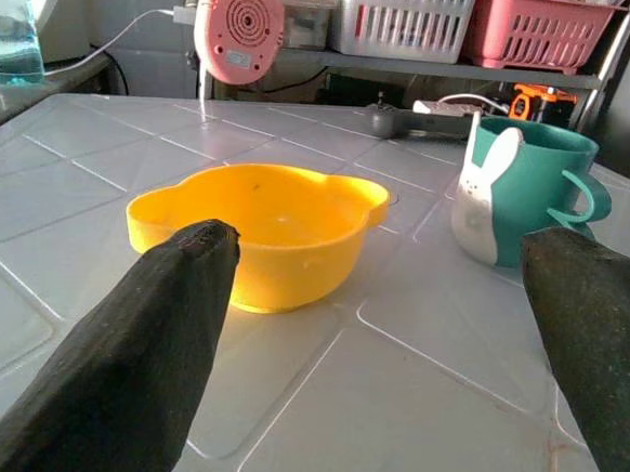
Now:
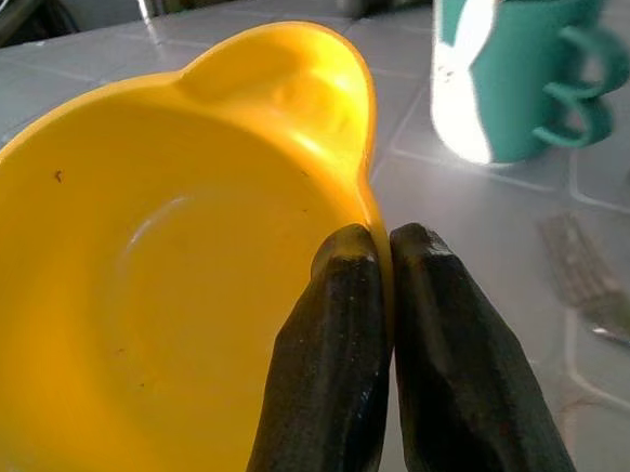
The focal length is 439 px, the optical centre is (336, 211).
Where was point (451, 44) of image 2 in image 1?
[480, 166]
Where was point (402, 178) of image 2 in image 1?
[421, 261]
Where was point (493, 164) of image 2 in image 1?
[496, 266]
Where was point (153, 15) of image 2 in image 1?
[208, 98]
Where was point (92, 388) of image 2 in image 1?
hidden
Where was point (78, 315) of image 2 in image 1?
hidden
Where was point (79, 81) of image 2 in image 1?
[142, 133]
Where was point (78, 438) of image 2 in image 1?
hidden
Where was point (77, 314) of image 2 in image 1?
hidden
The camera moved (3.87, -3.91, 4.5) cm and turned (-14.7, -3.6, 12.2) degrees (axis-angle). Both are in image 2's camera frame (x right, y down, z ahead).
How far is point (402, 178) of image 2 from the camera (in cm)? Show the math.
In image 1: (421, 261)
Lens distortion: small
Without the rotation = (421, 261) rotated by (14.7, 3.6, -12.2) degrees = (448, 126)
Disparity in y = 126 - 178 = -52 px
Pixels from centre = 126 - 211 = -85 px
Depth = (focal length × move down - pixels from centre × move ahead) / disparity = (439 × (-3.91) - (-85) × 4.5) / (-52) = (-1716.49 - (-382.5)) / (-52) = -1333.99 / (-52) = 25.7 cm
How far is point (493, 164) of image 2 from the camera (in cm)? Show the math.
In image 1: (496, 266)
Lens distortion: small
Without the rotation = (496, 266) rotated by (14.7, 3.6, -12.2) degrees = (526, 114)
Disparity in y = 114 - 164 = -50 px
Pixels from centre = 114 - 211 = -97 px
Depth = (focal length × move down - pixels from centre × move ahead) / disparity = (439 × (-3.91) - (-97) × 4.5) / (-50) = (-1716.49 - (-436.5)) / (-50) = -1279.99 / (-50) = 25.6 cm
